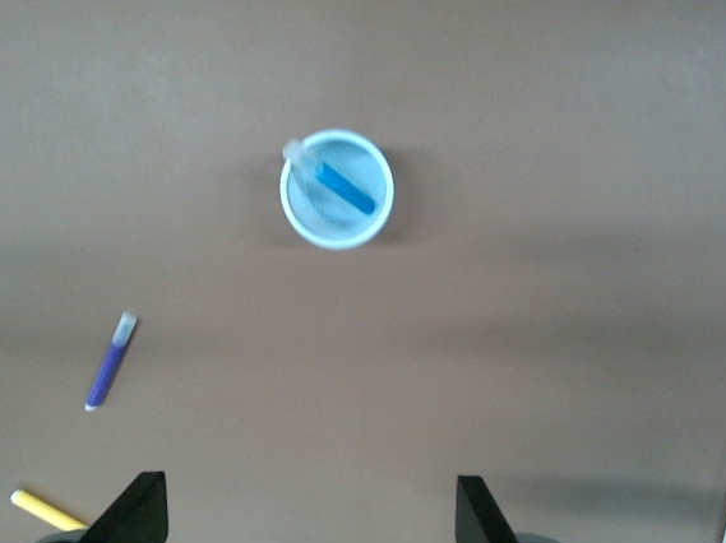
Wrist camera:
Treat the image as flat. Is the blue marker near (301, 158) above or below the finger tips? above
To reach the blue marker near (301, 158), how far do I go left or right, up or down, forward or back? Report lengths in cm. left: 2.3 cm / up: 14.8 cm / forward: 23.0 cm
